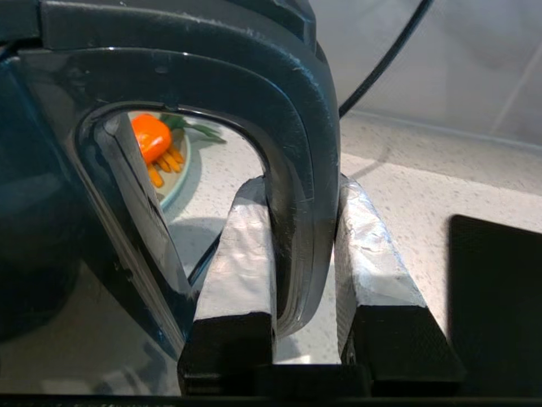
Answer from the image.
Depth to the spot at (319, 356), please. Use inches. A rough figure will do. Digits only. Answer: 10
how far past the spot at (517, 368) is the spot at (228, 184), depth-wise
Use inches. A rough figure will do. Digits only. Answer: 5
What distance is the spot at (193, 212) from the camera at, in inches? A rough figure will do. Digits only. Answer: 14
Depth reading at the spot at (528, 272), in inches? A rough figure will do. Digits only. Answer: 12
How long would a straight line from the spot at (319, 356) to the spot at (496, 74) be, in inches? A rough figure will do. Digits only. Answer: 10
